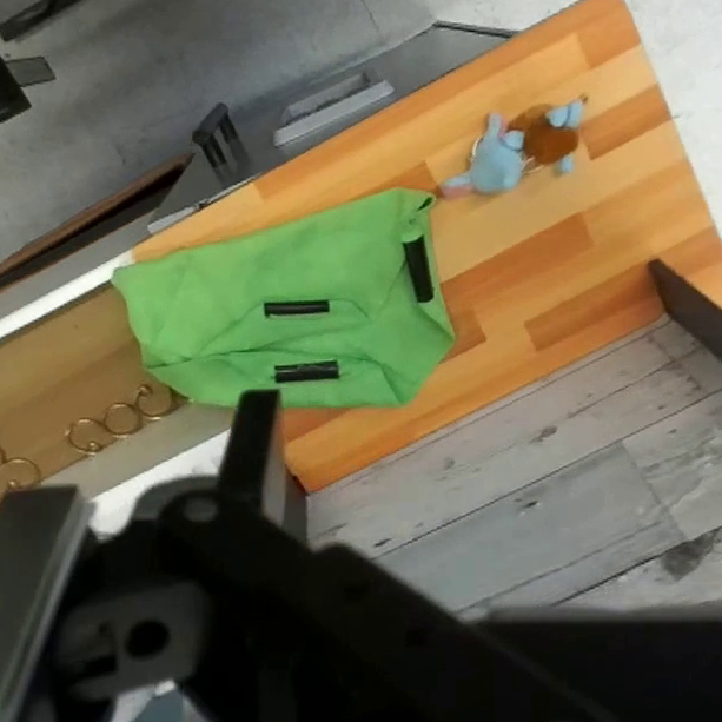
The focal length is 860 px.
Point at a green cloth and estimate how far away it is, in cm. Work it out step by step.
Location: (330, 256)
Opposite edges: (269, 228), (320, 405)
Size in pixels = sqrt((320 - 269)^2 + (405 - 228)^2) = 184 px
True size ≈ 13.9 cm
Distance from the camera = focal length * true size / size in pixels = 860 * 13.9 / 184 = 65.0 cm
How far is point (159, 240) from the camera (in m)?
0.622
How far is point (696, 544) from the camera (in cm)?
49.1
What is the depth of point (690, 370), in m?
0.600
